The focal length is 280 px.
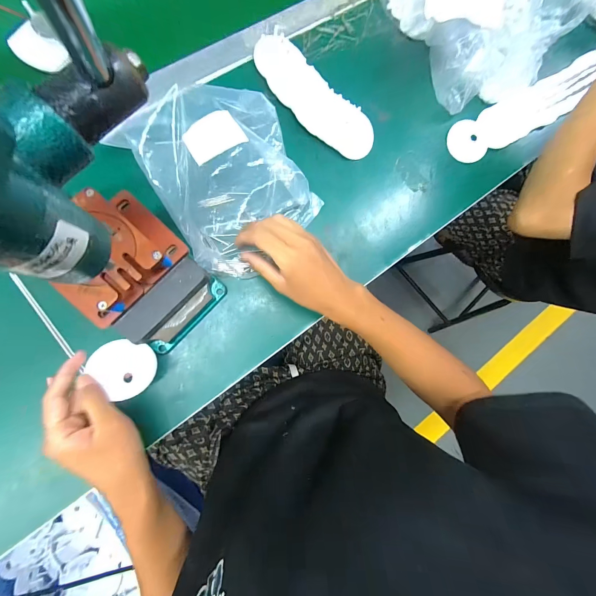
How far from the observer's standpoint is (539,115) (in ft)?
1.462

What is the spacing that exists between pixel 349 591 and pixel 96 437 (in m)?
0.242

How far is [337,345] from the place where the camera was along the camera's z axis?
532 mm

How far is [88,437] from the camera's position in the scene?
261 mm

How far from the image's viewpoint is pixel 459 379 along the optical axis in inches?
13.97

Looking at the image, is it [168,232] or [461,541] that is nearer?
[461,541]

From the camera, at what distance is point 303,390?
18.05 inches

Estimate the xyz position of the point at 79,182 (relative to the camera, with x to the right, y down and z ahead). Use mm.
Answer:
(-253, -134, 330)

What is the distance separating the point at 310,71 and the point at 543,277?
0.605 meters

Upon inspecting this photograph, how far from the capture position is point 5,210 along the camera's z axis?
0.345 ft

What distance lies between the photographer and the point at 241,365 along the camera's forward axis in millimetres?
367

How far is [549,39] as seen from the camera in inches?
16.60

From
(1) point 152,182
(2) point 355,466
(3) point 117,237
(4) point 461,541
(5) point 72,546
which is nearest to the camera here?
(4) point 461,541

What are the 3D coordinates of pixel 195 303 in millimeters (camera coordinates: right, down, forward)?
(-118, 6, 328)

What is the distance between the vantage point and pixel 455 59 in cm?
37.5

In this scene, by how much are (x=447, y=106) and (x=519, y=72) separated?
125 millimetres

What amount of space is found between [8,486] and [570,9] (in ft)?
3.292

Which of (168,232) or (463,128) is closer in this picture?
(168,232)

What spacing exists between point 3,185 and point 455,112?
0.520 m

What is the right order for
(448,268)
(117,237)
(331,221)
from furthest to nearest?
(448,268)
(331,221)
(117,237)

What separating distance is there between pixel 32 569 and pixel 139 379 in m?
0.750

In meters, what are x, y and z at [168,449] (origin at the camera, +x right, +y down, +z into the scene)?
(-0.207, 0.242, 0.454)

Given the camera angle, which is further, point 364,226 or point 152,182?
point 364,226
